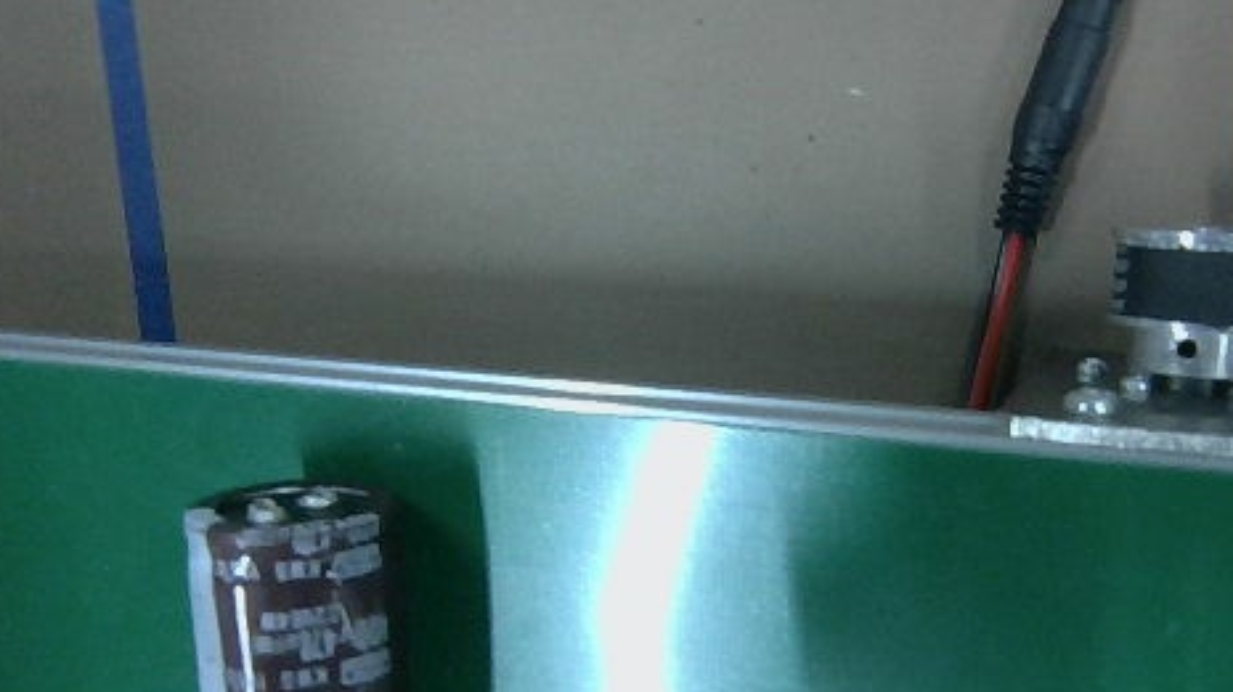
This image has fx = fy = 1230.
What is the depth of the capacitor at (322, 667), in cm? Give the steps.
Physical span ≈ 3.0 cm
Edges: (196, 676), (400, 662)
Span in pixels = sqrt((400 - 196)^2 + (676 - 662)^2) = 204 px
Depth = focal length * physical span / span in pixels = 1230 * 3.0 / 204 = 18.1 cm
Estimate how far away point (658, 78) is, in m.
0.240
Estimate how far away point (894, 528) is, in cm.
17.3
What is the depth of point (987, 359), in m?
0.227
